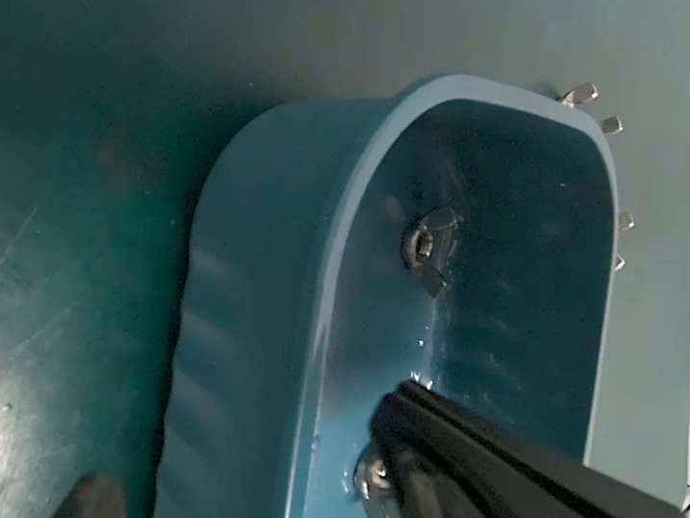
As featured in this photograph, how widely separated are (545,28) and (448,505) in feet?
0.92

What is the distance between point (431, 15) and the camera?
24.9cm

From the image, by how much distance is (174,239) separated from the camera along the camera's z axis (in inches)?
7.07

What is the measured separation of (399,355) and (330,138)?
138 millimetres

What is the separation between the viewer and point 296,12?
0.20 metres

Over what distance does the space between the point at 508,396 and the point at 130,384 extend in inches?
6.23

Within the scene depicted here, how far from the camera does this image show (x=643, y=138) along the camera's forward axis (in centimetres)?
45.0

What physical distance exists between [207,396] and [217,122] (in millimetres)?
70

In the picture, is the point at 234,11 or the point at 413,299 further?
the point at 413,299

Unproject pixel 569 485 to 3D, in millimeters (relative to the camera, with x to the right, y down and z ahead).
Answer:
(59, 55, 193)

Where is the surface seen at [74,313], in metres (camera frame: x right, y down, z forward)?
(-0.069, 0.012, 0.161)

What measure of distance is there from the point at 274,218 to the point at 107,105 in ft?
0.17

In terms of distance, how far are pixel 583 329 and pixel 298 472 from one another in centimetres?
15.5

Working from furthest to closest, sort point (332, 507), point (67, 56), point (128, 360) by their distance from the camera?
point (332, 507) → point (128, 360) → point (67, 56)

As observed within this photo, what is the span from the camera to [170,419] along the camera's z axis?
0.18m

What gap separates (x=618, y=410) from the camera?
1.610ft

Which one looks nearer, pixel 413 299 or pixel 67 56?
pixel 67 56

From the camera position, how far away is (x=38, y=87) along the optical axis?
0.458ft

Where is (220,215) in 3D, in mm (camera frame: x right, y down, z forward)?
(-33, -11, 168)

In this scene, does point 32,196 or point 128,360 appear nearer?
point 32,196

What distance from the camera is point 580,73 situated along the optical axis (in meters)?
0.36

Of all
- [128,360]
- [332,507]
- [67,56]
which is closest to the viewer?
[67,56]

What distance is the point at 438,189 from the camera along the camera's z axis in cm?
26.7
